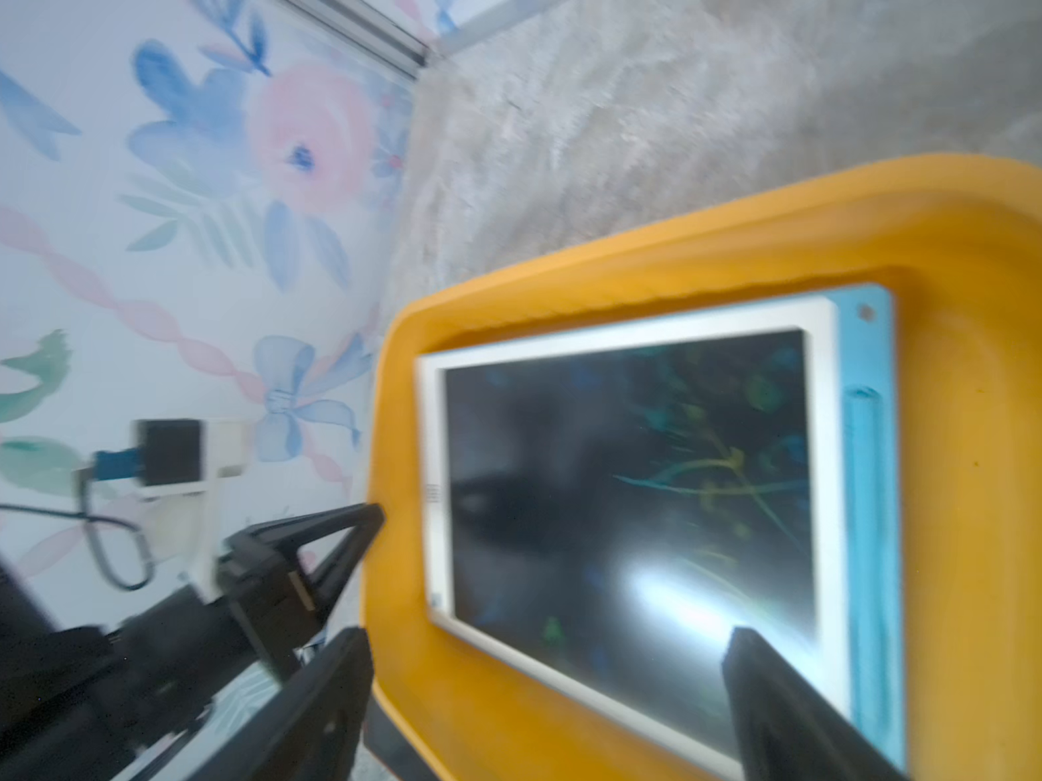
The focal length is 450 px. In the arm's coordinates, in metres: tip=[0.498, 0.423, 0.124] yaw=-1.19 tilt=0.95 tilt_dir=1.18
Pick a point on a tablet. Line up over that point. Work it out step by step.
Tablet: at (640, 476)
Where the gripper would land: (773, 562)
Error right in the picture ~ -0.058 m
Error up in the picture ~ 0.030 m
Picture right, in the arm's axes = (cos(yaw), sin(yaw)) = (cos(-1.19), sin(-1.19)) = (0.372, -0.928)
Picture up, in the arm's axes = (-sin(yaw), cos(yaw)) = (0.928, 0.372)
Move = error right * picture right + error up * picture up = -0.058 * (0.372, -0.928) + 0.030 * (0.928, 0.372) = (0.006, 0.065) m
Target = tip + move = (0.498, 0.423) + (0.006, 0.065) = (0.504, 0.488) m
Distance to move = sqrt(0.006**2 + 0.065**2) = 0.065 m
Already lined up (within 0.02 m)? 0.065 >= 0.02, so no
